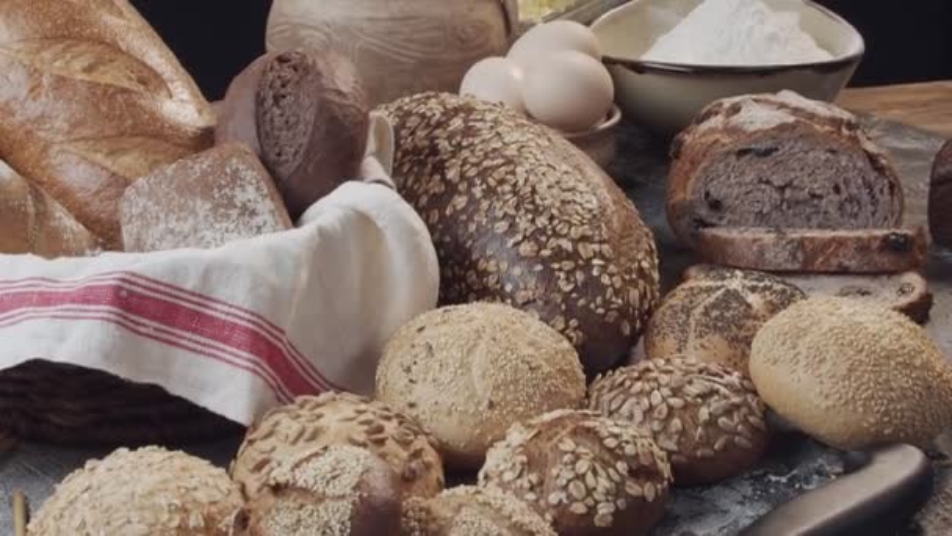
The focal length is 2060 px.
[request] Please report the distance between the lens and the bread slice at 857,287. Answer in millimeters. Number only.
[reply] 1142
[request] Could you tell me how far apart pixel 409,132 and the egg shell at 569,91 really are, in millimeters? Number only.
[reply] 154
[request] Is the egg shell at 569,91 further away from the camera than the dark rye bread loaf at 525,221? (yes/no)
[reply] Yes.
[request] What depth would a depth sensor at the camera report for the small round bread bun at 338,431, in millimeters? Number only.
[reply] 904
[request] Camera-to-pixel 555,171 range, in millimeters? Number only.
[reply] 1088
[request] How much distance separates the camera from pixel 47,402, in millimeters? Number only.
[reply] 963
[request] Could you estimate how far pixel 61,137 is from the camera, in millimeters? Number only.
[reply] 1059
